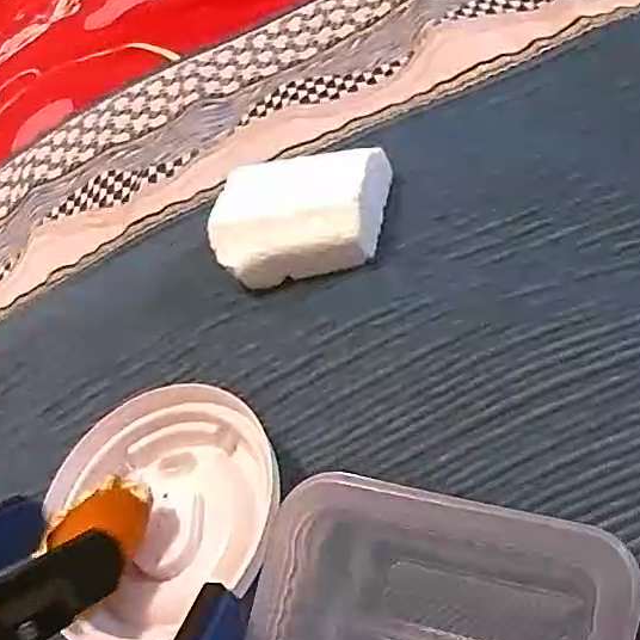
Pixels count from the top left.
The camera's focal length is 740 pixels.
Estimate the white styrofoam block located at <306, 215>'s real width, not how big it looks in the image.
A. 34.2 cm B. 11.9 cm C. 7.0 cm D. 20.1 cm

C. 7.0 cm

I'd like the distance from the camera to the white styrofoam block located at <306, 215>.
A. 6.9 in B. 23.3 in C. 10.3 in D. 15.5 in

C. 10.3 in

